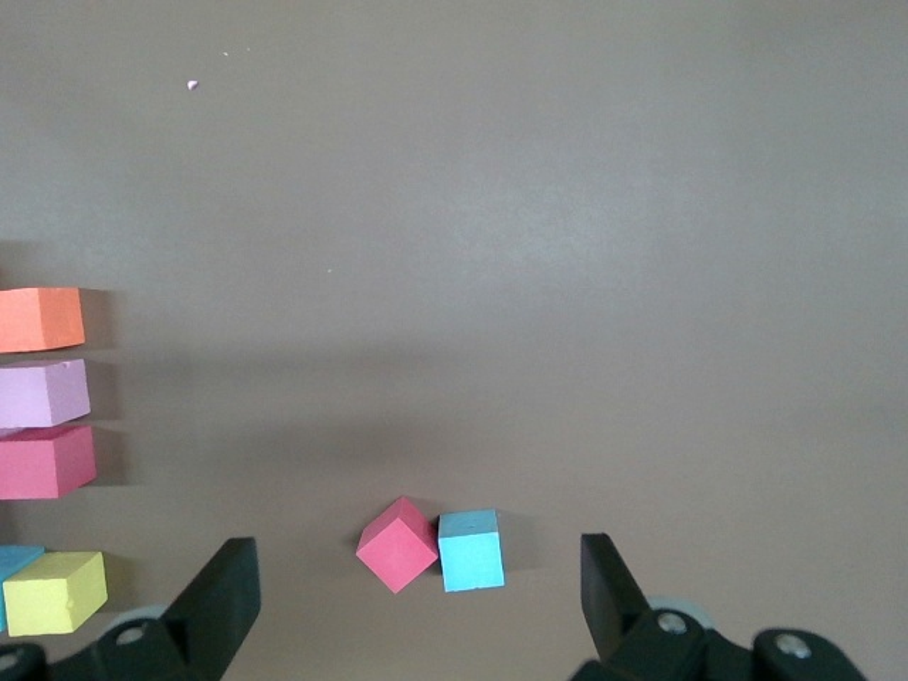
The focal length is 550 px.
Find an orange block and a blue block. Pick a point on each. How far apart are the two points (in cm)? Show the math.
Orange block: at (39, 318), depth ≈ 51.2 cm
Blue block: at (468, 532), depth ≈ 56.2 cm
Gap across the image ≈ 46.1 cm
Depth gap = 56.2 - 51.2 = 5.0 cm
Distance = √(gap across the image² + depth gap²) = √(46.1² + 5.0²) = 46.4 cm
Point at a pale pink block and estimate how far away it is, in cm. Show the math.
Pixel: (46, 390)
Opposite edges: (43, 360), (45, 425)
Size in pixels = √((45 - 43)² + (425 - 360)²) = 65 px
Real size ≈ 6.3 cm
Depth = focal length · real size / size in pixels = 550 · 6.3 / 65 = 53.3 cm
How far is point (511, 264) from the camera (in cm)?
57.5
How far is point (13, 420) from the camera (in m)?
0.53
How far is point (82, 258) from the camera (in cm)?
56.9
